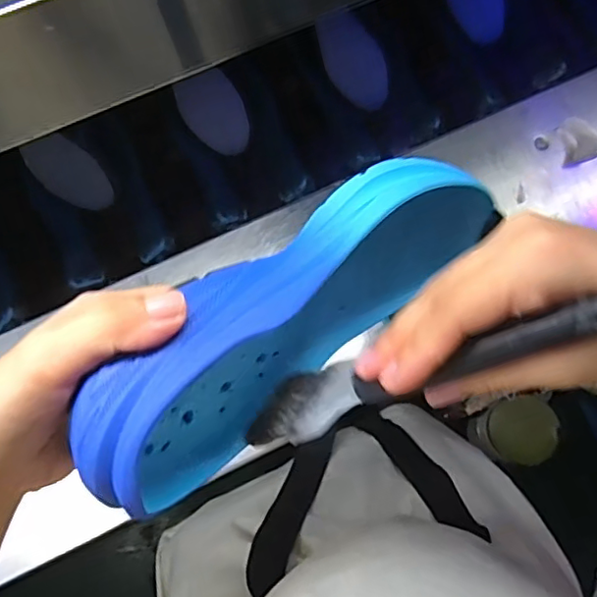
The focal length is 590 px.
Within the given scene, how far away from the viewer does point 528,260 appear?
0.198 m

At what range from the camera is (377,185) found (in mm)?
265

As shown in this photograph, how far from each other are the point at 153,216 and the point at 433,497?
467mm

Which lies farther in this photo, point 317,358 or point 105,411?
point 317,358

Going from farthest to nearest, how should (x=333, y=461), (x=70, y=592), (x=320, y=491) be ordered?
(x=70, y=592), (x=333, y=461), (x=320, y=491)

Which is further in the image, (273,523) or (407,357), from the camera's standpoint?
(273,523)

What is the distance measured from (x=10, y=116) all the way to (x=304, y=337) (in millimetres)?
560

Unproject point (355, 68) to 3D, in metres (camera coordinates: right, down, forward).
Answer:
(0.075, -0.302, 0.752)

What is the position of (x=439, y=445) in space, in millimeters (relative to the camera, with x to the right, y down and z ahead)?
(133, 138, 564)

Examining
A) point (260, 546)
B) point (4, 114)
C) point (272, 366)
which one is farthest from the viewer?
point (4, 114)

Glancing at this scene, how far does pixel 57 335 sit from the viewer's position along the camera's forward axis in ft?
0.646

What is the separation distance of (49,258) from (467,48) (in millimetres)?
616

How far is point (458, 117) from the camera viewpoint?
2.625ft

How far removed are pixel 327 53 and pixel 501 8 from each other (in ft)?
0.843

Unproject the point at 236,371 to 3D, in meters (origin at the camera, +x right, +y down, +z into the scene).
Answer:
(-0.027, 0.031, 0.255)

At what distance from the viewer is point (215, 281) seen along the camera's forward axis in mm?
229

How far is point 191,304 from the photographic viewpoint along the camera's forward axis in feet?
0.716

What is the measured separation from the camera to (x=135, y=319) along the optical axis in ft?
0.651

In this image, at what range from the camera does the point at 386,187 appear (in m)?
0.265

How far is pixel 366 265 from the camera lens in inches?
12.30

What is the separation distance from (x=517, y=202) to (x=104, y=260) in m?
0.508

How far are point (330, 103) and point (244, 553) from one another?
55.3 cm

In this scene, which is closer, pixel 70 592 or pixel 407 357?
pixel 407 357
